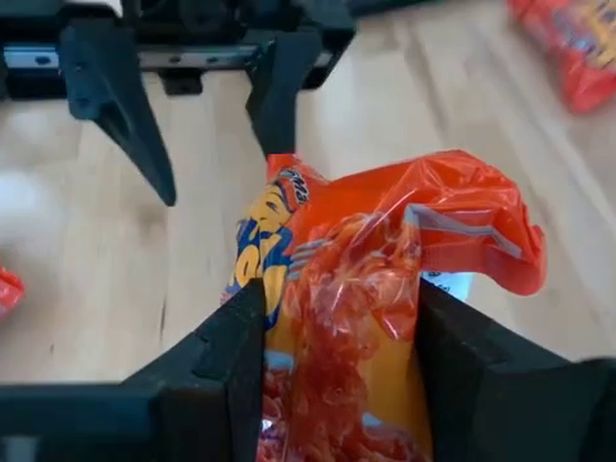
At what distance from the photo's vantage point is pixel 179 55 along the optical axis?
20.6 cm

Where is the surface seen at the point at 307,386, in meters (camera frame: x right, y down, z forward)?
(0.000, 0.032, 0.084)

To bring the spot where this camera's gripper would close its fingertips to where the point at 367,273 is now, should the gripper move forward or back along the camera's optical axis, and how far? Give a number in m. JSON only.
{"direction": "back", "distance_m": 0.026}

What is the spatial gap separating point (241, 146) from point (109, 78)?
0.19 m

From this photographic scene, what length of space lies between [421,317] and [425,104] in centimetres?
30.5

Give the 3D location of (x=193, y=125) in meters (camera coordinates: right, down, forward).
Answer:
(-0.104, -0.095, 0.369)

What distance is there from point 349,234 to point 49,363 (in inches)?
11.13

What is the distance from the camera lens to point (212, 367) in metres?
0.06

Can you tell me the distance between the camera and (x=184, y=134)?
0.36m

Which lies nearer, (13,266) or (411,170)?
(411,170)

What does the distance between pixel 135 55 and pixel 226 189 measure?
16.8cm

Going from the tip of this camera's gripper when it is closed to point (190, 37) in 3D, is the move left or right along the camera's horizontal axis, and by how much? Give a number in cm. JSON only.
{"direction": "left", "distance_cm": 6.1}

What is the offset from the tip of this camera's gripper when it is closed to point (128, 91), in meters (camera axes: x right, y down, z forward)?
(-0.077, -0.076, 0.057)

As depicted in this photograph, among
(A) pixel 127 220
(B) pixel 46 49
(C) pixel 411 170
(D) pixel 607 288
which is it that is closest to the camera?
(C) pixel 411 170

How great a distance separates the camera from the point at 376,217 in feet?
0.30

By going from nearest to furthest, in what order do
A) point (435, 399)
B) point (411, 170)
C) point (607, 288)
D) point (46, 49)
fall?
point (435, 399) < point (411, 170) < point (46, 49) < point (607, 288)

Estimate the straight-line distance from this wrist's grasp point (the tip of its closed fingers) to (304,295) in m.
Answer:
0.02

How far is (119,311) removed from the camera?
29.2 cm

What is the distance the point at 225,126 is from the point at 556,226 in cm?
26.7

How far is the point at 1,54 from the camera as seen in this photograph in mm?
171

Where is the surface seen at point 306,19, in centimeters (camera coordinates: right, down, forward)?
(-0.1, -10.7, 21.1)

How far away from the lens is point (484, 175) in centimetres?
10.0

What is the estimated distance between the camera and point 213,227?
1.042ft

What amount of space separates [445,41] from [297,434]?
390 millimetres

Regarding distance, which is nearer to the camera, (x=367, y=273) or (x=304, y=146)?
(x=367, y=273)

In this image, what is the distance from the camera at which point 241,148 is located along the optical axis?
0.35m

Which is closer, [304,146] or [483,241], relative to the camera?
[483,241]
